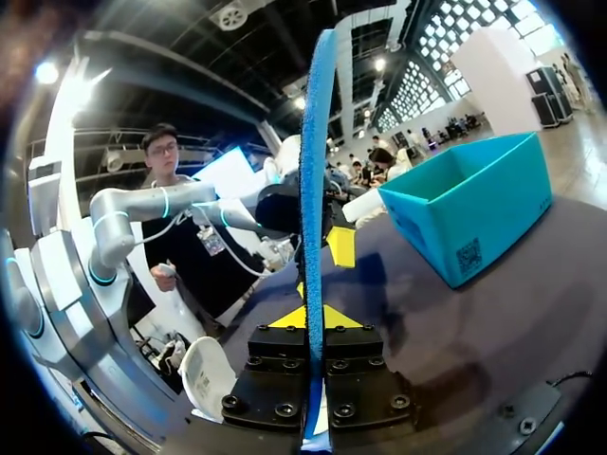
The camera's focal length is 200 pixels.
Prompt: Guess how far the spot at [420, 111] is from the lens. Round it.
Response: 19 ft

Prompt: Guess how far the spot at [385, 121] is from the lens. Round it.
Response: 22 ft

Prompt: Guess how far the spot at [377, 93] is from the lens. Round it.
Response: 21 ft

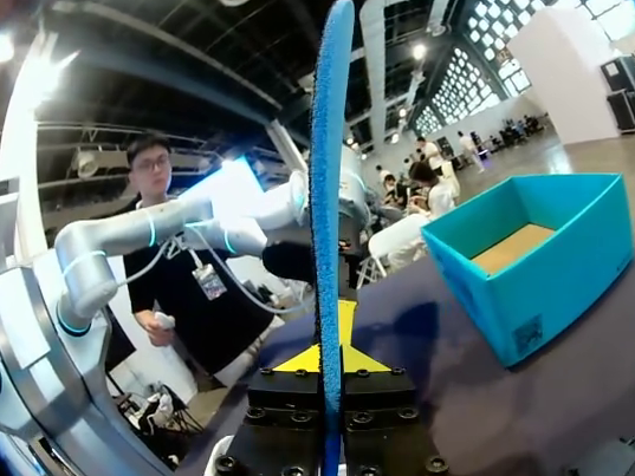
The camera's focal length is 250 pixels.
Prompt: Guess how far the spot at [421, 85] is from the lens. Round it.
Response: 22 ft

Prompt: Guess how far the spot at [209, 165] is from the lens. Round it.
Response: 21 ft

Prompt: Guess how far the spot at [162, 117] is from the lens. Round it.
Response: 14 ft

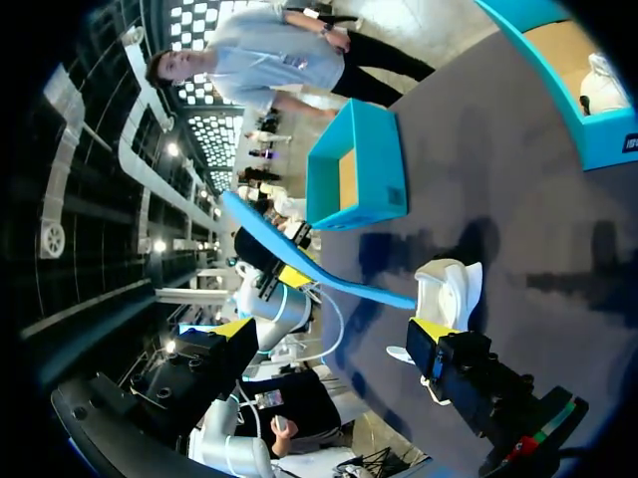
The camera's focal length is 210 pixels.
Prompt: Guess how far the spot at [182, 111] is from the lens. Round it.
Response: 16 ft

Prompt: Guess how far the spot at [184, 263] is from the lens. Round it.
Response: 21 ft

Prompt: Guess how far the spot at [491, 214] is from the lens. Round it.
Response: 1 ft

